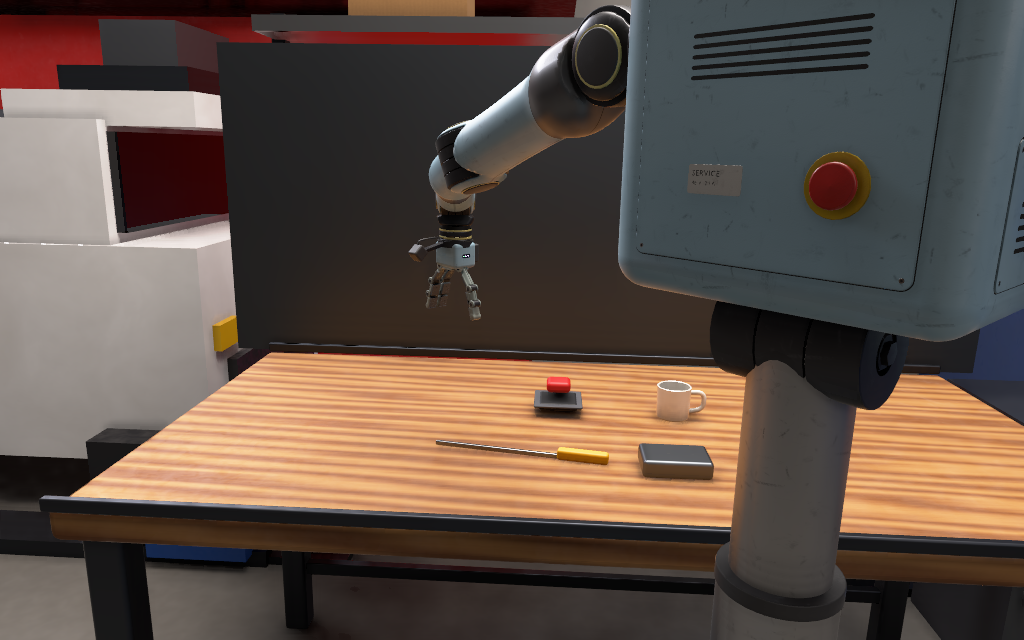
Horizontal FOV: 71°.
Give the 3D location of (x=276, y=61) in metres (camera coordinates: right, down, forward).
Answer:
(-0.631, -0.693, 1.926)

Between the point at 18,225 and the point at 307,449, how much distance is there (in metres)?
1.909

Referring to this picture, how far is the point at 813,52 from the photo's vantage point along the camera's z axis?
1.673ft

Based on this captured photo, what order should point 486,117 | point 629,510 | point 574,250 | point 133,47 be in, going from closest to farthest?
point 486,117 → point 629,510 → point 574,250 → point 133,47

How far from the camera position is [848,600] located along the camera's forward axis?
2.090 metres

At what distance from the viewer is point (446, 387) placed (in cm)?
180.8

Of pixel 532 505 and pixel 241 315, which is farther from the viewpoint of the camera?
pixel 241 315

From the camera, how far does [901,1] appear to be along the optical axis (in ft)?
1.521

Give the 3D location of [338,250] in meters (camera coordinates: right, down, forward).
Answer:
(-0.492, -0.197, 2.036)

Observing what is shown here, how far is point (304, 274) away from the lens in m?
2.058

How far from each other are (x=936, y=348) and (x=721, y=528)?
126.3cm

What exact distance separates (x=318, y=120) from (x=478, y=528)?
1294mm

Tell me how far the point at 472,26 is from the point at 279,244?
2.631ft

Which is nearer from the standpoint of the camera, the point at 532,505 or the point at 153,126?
the point at 532,505

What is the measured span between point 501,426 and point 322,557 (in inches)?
51.96

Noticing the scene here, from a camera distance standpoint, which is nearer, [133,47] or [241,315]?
[241,315]

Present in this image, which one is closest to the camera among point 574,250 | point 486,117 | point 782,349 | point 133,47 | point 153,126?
point 782,349

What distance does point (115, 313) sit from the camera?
8.645 ft

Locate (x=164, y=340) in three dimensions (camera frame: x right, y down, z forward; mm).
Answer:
(-1281, 76, 2648)

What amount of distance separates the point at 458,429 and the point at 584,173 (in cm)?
81.3

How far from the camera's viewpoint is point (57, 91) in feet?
8.301

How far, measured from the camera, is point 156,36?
9.046ft

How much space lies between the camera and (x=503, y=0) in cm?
376.3
